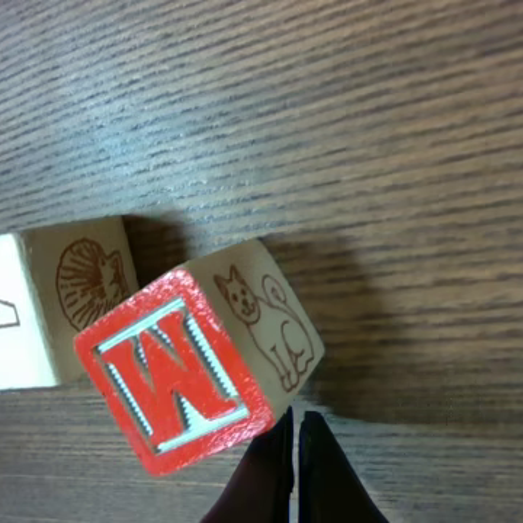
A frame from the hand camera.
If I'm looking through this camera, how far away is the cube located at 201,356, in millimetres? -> 77
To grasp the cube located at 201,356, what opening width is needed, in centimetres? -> 4
